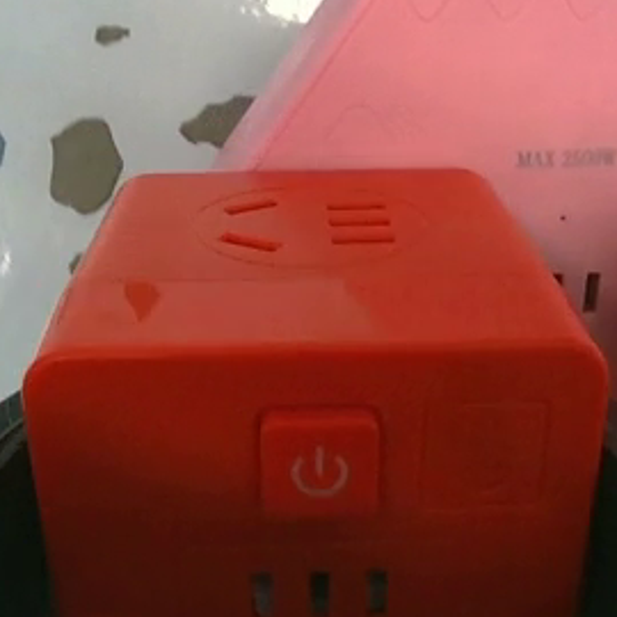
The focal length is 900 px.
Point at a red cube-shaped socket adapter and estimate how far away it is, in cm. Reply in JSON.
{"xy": [314, 389], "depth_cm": 8.9}
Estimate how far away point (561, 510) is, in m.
0.095
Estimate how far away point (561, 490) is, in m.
0.095
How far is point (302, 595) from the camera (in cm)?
9.9
